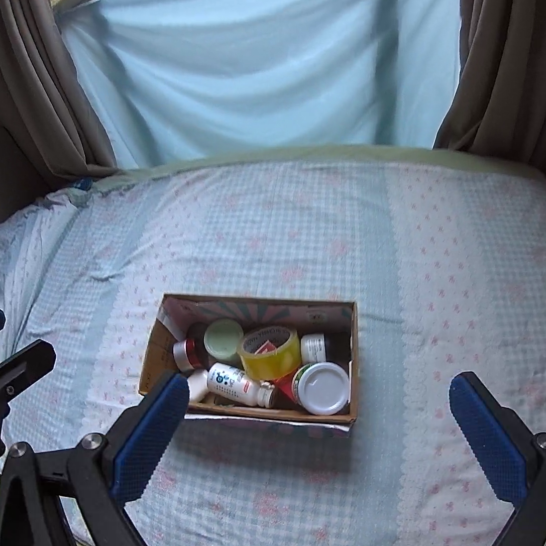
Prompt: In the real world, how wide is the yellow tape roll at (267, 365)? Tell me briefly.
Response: Something like 8.5 cm.

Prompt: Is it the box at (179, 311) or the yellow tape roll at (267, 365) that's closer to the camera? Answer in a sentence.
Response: It's the yellow tape roll.

